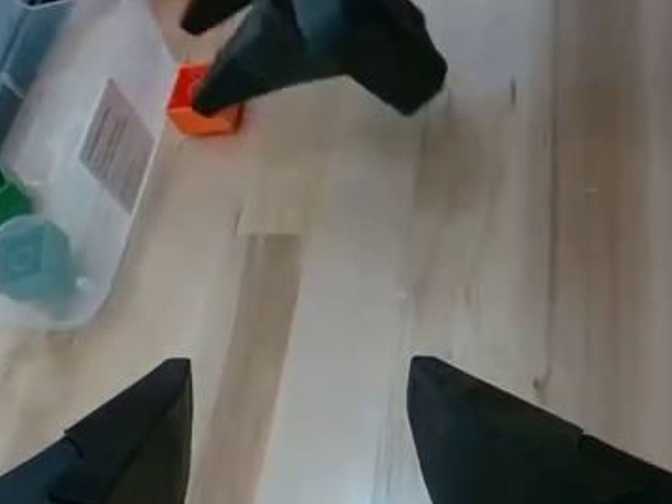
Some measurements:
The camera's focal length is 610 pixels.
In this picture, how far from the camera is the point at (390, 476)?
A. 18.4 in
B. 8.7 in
B.
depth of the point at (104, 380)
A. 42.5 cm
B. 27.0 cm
B.
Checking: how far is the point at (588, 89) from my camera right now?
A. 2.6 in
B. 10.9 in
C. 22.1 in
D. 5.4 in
B.
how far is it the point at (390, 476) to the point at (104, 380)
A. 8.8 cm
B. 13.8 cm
B.
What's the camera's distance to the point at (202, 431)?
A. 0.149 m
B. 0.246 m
B.
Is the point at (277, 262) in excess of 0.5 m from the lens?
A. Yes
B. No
B.
